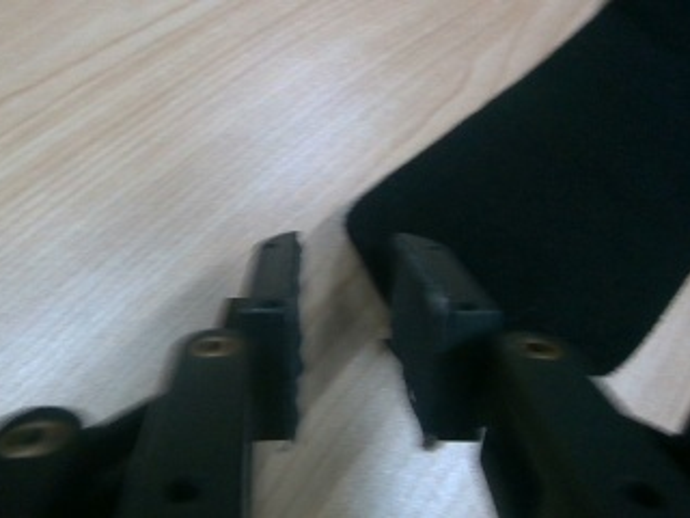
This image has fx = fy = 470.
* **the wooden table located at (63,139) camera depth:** 131 millimeters.
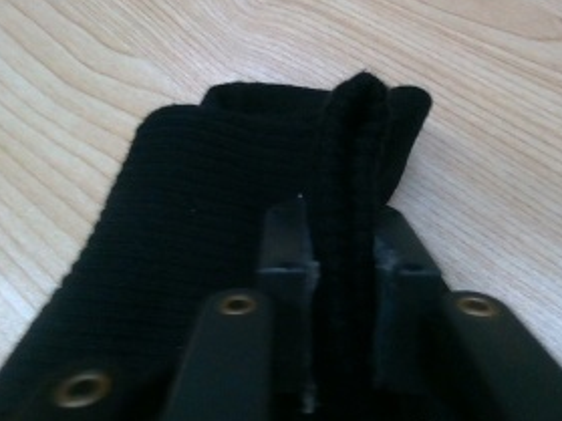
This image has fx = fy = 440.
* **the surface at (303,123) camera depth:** 98 millimeters.
